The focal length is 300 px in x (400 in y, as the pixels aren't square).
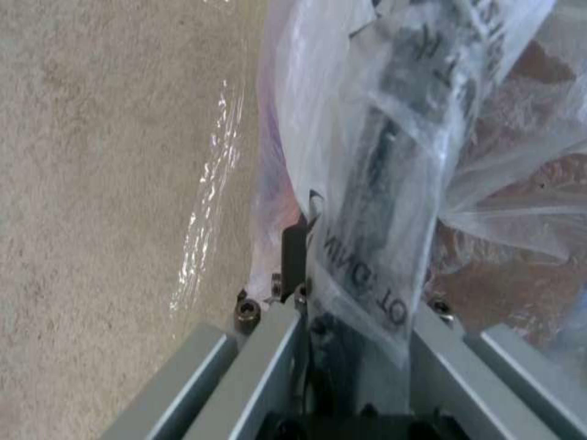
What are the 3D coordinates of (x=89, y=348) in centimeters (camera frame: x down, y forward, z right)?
(13.3, 40.5, -28.0)

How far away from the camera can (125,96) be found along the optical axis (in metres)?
0.400

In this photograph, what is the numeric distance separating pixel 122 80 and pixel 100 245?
0.562 feet

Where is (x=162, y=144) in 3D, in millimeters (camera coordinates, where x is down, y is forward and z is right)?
(-77, 410, -181)

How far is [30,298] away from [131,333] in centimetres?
13.4

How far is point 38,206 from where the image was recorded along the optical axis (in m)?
0.394

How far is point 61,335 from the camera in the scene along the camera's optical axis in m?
0.401

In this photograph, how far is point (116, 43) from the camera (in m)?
0.393

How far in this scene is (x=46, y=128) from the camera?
38.9cm

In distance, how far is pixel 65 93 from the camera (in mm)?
390

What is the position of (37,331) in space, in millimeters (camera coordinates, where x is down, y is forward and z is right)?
(114, 399, -347)

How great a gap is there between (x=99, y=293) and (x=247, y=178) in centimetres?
23.7

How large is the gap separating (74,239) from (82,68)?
0.173 meters

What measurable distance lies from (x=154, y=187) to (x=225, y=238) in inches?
4.38

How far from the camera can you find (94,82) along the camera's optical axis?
1.290ft

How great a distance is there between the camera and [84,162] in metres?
0.398

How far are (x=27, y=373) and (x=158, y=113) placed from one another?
0.318 metres

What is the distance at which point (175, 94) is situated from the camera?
408 millimetres
